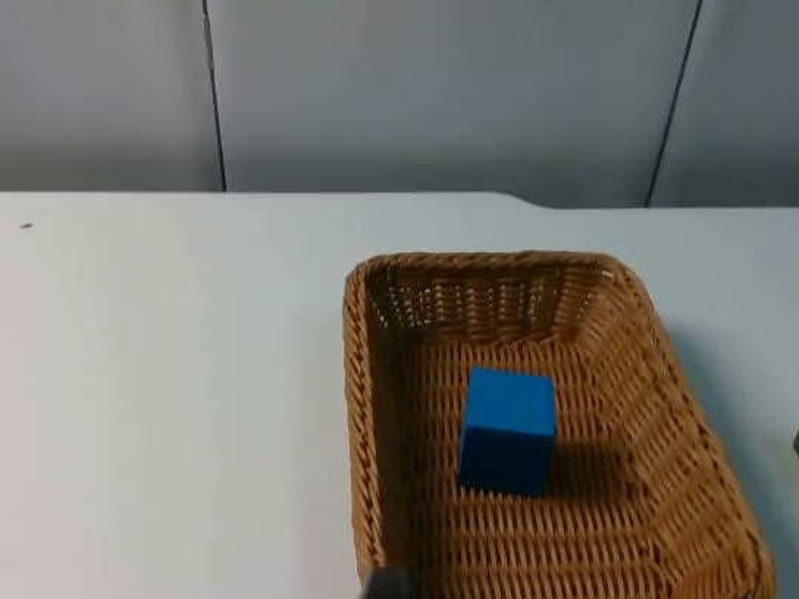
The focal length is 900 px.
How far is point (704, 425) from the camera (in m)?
0.504
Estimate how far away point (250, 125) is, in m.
0.819
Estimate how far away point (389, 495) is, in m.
0.508
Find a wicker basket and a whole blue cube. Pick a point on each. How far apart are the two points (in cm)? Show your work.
Wicker basket: at (638, 554), depth ~ 50.7 cm
Whole blue cube: at (507, 436), depth ~ 50.3 cm
Offset in the image plane ~ 9.8 cm
Depth offset = 50.7 - 50.3 = 0.4 cm
Total distance = sqrt(offset in the image plane**2 + depth offset**2) = sqrt(9.8**2 + 0.4**2) = 9.8 cm
